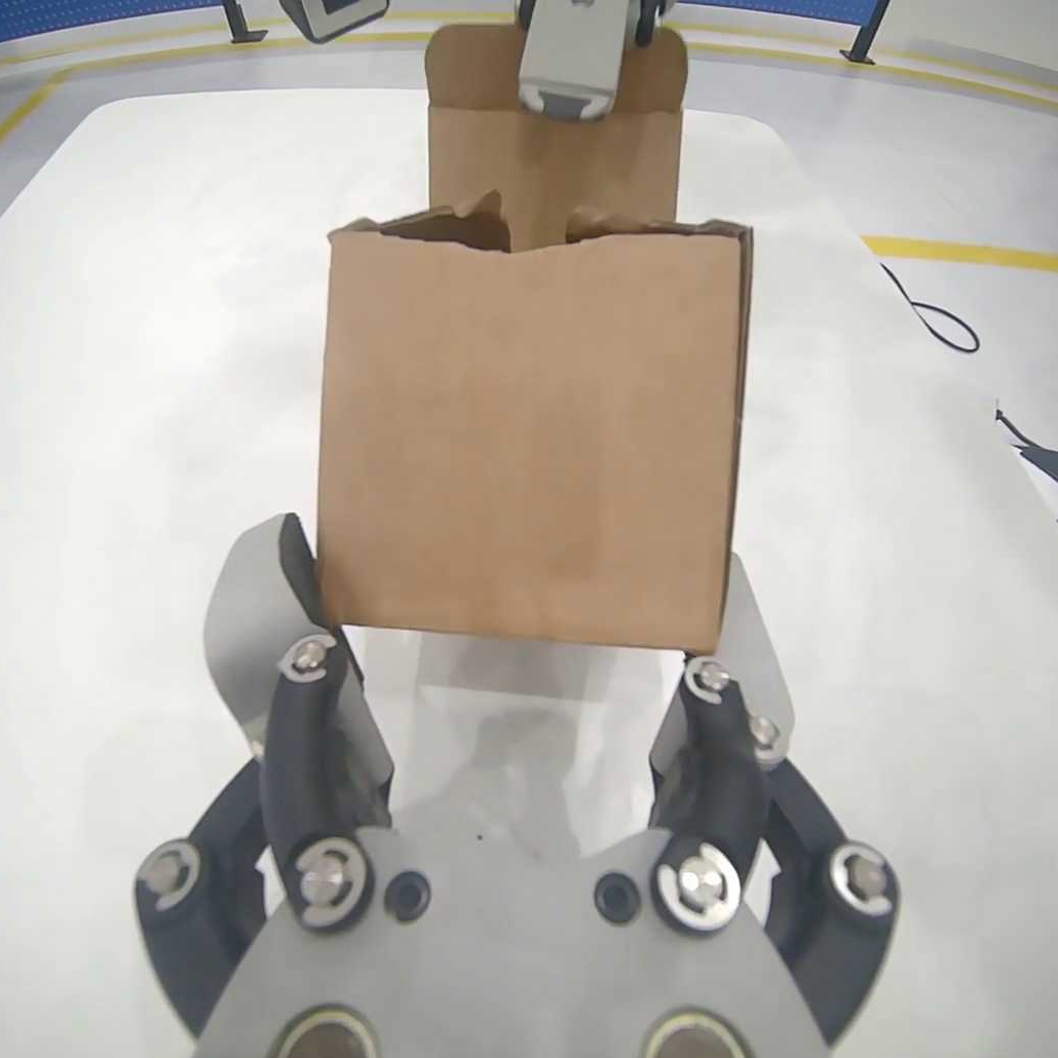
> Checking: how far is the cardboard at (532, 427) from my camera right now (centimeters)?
Its depth is about 9.8 cm.
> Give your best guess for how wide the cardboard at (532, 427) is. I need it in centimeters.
8.3 cm
